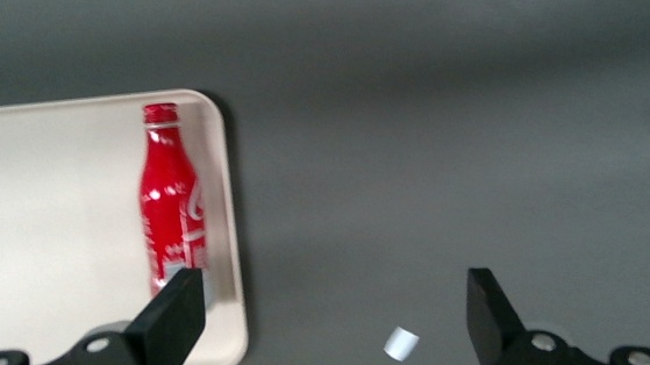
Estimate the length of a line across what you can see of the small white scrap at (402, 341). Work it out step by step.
True span ≈ 2.9 cm
Opposite edges: (392, 357), (409, 332)
Span in pixels = √((409 - 392)² + (357 - 332)²) = 30 px
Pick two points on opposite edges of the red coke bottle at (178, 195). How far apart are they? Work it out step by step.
True span ≈ 5.1 cm
Opposite edges: (140, 201), (201, 192)
Span in pixels = √((201 - 140)² + (201 - 192)²) = 62 px
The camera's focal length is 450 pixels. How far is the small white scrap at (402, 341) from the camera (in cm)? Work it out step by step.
Depth = focal length · true span / span in pixels = 450 · 2.9 / 30 = 43.5 cm
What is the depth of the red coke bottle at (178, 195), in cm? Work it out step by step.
Depth = focal length · true span / span in pixels = 450 · 5.1 / 62 = 37.0 cm
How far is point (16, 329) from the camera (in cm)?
42.5
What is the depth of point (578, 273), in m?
0.421
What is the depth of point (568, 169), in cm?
41.7
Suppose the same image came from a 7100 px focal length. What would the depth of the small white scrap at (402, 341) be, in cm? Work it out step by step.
Depth = focal length · true span / span in pixels = 7100 · 2.9 / 30 = 686.3 cm
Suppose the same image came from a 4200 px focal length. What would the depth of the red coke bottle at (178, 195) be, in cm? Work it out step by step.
Depth = focal length · true span / span in pixels = 4200 · 5.1 / 62 = 345.5 cm
